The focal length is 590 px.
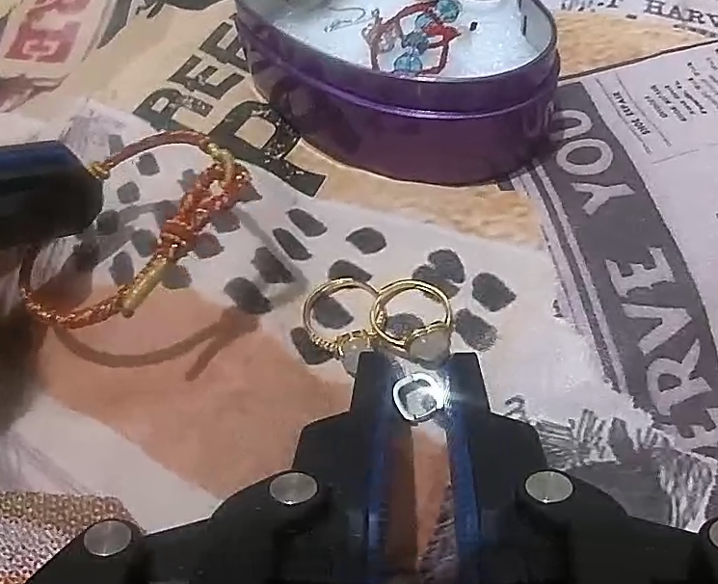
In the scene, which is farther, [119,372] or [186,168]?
[186,168]

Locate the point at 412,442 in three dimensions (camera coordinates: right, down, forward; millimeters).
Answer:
(10, 29, 112)

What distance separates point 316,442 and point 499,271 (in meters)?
0.066

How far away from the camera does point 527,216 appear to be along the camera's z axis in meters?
0.142

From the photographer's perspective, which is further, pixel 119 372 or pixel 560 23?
pixel 560 23

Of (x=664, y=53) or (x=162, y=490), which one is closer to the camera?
(x=162, y=490)

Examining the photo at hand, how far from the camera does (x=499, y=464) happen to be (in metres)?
0.083

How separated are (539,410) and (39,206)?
11.9cm

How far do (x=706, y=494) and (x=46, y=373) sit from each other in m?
0.141

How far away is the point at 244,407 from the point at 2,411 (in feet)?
0.198

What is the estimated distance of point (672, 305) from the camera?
12.2 centimetres

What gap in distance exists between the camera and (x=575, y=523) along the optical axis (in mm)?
69

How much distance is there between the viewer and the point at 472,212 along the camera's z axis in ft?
0.479

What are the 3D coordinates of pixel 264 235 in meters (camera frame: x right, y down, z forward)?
(-0.024, -0.014, 0.150)

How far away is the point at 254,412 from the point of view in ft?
0.393

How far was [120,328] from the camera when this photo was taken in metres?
0.134

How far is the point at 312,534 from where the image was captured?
0.240ft

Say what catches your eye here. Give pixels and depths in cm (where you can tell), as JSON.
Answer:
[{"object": "small silver ring", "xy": [417, 397]}, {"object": "purple heart-shaped tin", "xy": [427, 140], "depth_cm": 14.3}]
